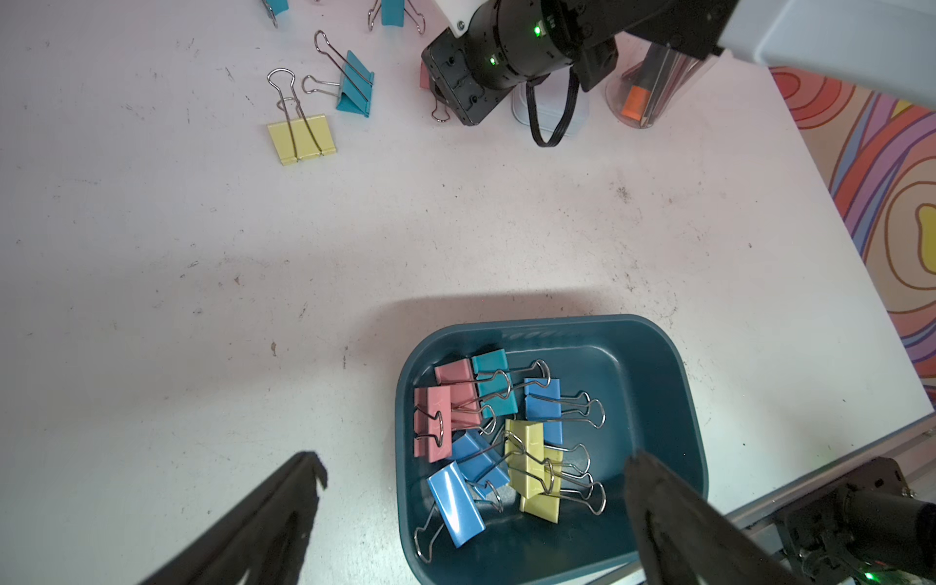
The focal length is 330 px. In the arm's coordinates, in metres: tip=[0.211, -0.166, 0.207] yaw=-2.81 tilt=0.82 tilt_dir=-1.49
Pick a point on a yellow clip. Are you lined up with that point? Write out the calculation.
Yellow clip: at (528, 472)
Where the gripper would land if lowered vertically: (414, 430)
Gap right in the picture ≈ 0.091 m
Gap up in the picture ≈ -0.030 m
Picture right, in the arm's axes = (cos(yaw), sin(yaw)) = (cos(-2.81), sin(-2.81)) = (-0.946, -0.326)
Picture up, in the arm's axes = (-sin(yaw), cos(yaw)) = (0.326, -0.946)
Move = gap right × picture right + gap up × picture up = 0.091 × (-0.946, -0.326) + (-0.030) × (0.326, -0.946) = (-0.096, -0.001) m
Target = tip + move = (0.211, -0.166) + (-0.096, -0.001) = (0.115, -0.167) m
Length of the move = √((-0.096)² + (-0.001)²) = 0.096 m
Lined up (within 0.02 m)? 0.096 ≥ 0.02, so no
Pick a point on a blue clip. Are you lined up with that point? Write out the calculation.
Blue clip: at (541, 411)
Where the gripper would land if lowered vertically: (414, 430)
Gap right in the picture ≈ 0.112 m
Gap up in the picture ≈ 0.011 m
Picture right, in the arm's axes = (cos(yaw), sin(yaw)) = (cos(-2.81), sin(-2.81)) = (-0.946, -0.326)
Picture up, in the arm's axes = (-sin(yaw), cos(yaw)) = (0.326, -0.946)
Move = gap right × picture right + gap up × picture up = 0.112 × (-0.946, -0.326) + 0.011 × (0.326, -0.946) = (-0.102, -0.047) m
Target = tip + move = (0.211, -0.166) + (-0.102, -0.047) = (0.109, -0.213) m
Length of the move = √((-0.102)² + (-0.047)²) = 0.112 m
Lined up (within 0.02 m)? 0.112 ≥ 0.02, so no
